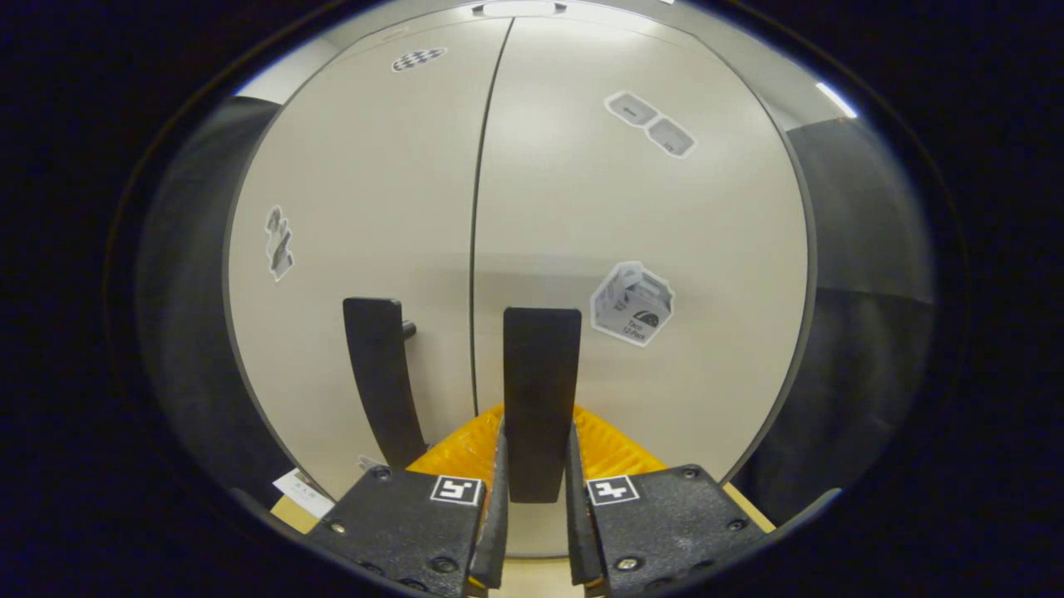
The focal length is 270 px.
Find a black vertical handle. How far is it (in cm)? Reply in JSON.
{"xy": [541, 330], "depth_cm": 10.4}
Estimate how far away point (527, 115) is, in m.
0.12
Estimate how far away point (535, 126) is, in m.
0.12
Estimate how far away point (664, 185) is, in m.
0.12
